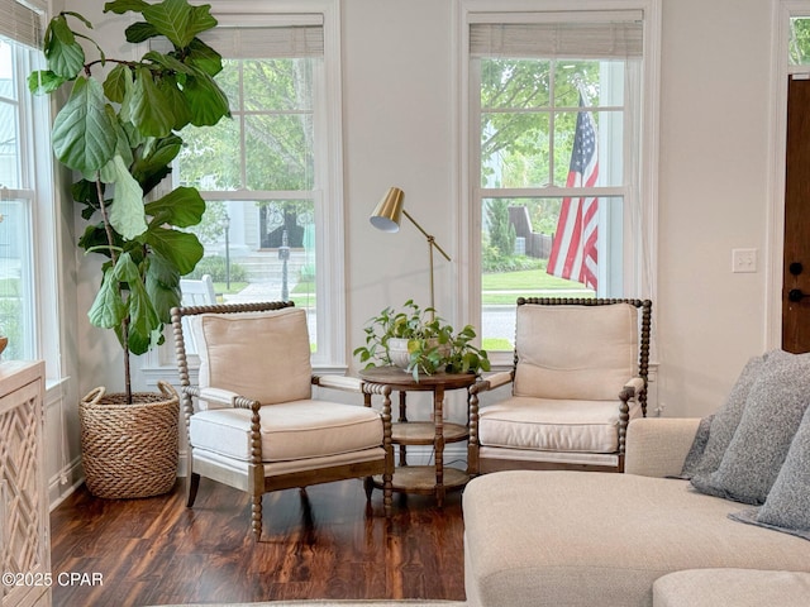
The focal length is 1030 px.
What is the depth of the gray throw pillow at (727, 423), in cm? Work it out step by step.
Edges: (748, 361), (695, 478)
Actual size ≈ 38.1 cm
Size in the image = sqrt((748 - 695)^2 + (478 - 361)^2) = 128 px
Depth = focal length * actual size / size in the image = 1030 * 38.1 / 128 = 306.6 cm
